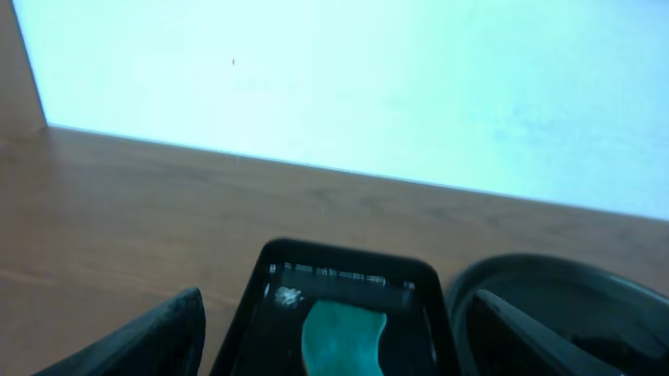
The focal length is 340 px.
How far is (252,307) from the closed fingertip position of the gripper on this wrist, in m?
0.253

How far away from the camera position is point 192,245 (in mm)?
403

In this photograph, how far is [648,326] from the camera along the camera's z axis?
0.385 m

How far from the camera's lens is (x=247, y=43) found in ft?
1.730

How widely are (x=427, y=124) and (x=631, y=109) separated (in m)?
0.326

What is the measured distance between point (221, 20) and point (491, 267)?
1.713 feet

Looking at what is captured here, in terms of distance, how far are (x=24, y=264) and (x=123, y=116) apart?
13.36 inches

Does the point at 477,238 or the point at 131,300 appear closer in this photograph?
the point at 131,300

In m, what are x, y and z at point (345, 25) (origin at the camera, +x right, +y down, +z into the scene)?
(0.012, -0.243, 0.504)

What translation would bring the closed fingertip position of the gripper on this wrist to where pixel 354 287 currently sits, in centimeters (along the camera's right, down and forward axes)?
(2.0, 7.4, 27.6)

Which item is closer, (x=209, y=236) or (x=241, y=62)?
(x=209, y=236)

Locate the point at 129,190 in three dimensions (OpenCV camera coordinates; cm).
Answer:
(-29.9, 0.3, 48.4)

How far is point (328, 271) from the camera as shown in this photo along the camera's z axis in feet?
1.253

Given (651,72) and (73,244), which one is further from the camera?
(651,72)

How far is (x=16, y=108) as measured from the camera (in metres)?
0.568

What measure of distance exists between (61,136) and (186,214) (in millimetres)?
349

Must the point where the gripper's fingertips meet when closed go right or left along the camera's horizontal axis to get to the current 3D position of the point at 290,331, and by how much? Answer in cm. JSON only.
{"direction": "left", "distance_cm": 4.2}

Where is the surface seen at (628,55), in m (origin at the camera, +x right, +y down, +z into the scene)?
(0.436, -0.199, 0.503)

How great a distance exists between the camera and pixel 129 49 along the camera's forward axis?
21.53 inches

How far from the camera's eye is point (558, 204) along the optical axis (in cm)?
63.3

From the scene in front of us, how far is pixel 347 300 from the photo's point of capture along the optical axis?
35.3cm

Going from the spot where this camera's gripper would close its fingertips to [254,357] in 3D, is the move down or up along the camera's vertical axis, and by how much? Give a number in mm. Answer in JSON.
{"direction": "down", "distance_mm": 109}

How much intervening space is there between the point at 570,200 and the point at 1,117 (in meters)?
0.994

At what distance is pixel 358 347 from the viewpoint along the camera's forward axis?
27.8cm

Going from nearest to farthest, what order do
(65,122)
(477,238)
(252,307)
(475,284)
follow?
(252,307)
(475,284)
(477,238)
(65,122)

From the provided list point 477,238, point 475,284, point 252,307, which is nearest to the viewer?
point 252,307

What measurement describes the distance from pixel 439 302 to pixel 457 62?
0.368m
